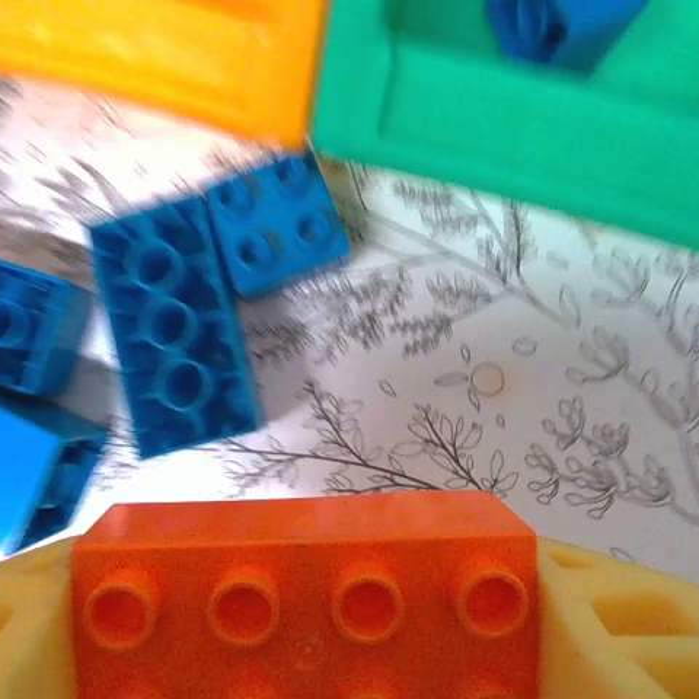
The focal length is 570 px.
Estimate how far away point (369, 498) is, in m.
0.080
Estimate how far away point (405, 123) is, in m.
0.128
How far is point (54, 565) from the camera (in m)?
0.079
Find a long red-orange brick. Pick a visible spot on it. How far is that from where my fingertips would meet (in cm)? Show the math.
Where the fingertips would meet: pixel (302, 565), depth ≈ 9.3 cm
Long red-orange brick: pixel (305, 559), depth ≈ 6.6 cm
Forward = object depth − fingertip depth = 6.6 − 9.3 = -2.7 cm
Right of the fingertips ≈ 0.0 cm
Down from the fingertips ≈ -1.1 cm
Distance = √(forward² + right² + down²) = √((-2.7)² + 0.0² + (-1.1)²) = 2.9 cm
